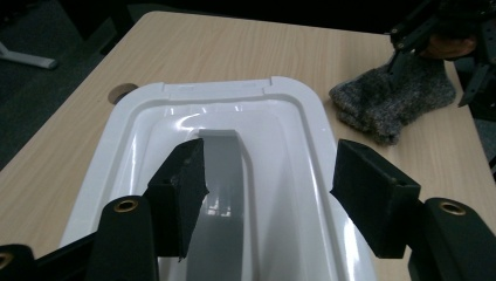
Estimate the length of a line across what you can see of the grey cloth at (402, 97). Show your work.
Physical span ≈ 15.6 cm
Edges: (347, 123), (447, 77)
Span in the image = √((447 − 347)² + (123 − 77)²) = 110 px
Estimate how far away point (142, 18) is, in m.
0.537
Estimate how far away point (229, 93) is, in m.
0.213
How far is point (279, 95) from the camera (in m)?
0.208
